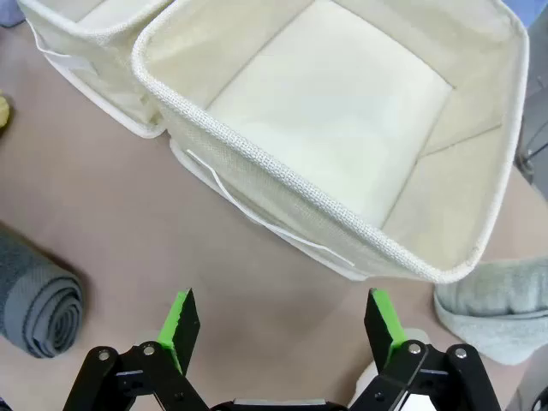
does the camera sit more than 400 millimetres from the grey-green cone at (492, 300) No
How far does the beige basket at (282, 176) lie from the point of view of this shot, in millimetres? The estimated depth of the beige basket at (282, 176) from the camera is 134 millimetres.
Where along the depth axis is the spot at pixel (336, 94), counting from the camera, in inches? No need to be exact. The spot at pixel (336, 94) has a depth from the camera of 12 inches.
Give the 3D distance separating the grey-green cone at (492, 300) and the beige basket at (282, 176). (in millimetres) From the grey-green cone at (492, 300) to the beige basket at (282, 176) it is 193 millimetres.
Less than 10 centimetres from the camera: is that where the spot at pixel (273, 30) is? No
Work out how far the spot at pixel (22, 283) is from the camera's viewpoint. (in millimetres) The camera is separated from the spot at pixel (22, 283) by 164 millimetres.
